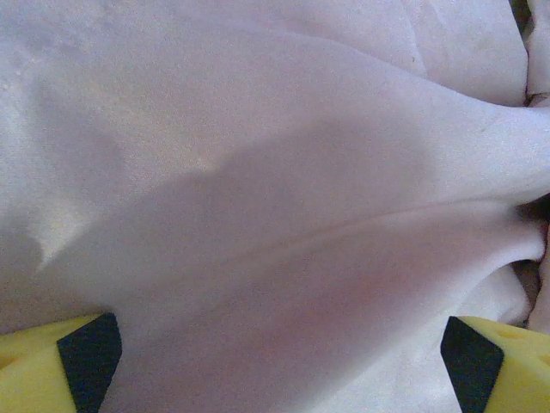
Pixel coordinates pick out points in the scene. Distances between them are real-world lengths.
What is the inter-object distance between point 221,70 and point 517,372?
0.344 feet

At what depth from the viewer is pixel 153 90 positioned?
0.313 ft

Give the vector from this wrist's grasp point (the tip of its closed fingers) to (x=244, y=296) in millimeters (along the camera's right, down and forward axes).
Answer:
(-11, 0, 17)

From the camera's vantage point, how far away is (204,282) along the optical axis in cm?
10.7

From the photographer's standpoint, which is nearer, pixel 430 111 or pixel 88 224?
pixel 88 224

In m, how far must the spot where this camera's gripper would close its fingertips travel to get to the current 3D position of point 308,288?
0.028

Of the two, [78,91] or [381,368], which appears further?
[381,368]

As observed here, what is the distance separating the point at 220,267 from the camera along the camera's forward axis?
0.108 m

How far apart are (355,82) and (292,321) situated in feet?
0.285

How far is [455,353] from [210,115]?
95mm

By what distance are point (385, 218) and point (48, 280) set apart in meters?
0.117

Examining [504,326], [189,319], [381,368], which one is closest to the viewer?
[504,326]

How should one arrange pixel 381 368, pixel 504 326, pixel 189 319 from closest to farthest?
pixel 504 326
pixel 189 319
pixel 381 368

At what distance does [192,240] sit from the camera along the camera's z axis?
101 mm

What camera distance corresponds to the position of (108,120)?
0.091 metres

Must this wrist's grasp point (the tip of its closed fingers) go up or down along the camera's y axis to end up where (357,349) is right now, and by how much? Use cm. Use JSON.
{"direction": "down", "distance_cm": 2.2}

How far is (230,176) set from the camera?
0.348 ft

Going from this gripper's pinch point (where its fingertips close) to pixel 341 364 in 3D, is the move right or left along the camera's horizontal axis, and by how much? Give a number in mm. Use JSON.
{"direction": "right", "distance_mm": 22}

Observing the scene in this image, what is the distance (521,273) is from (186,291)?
18.3cm

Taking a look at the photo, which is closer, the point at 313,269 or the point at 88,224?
the point at 88,224

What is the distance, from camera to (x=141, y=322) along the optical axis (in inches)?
3.85

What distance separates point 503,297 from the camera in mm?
175

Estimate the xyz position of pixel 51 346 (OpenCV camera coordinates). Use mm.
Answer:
(-47, 30, 71)

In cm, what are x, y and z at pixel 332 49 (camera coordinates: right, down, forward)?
(2.0, -5.5, 11.9)

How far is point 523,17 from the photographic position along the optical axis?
0.196 meters

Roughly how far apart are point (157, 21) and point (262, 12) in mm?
36

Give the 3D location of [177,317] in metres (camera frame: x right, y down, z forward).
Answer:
(-0.030, 0.034, 0.103)
